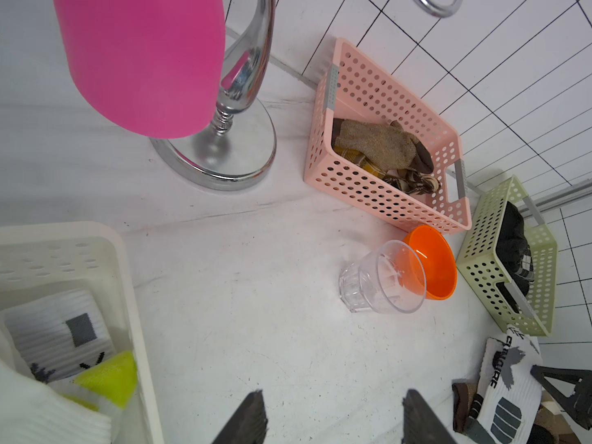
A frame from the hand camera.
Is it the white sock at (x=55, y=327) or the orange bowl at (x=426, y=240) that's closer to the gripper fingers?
the white sock

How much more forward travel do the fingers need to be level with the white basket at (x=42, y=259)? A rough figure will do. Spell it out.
nine centimetres

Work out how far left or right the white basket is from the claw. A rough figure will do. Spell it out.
left by eighteen centimetres

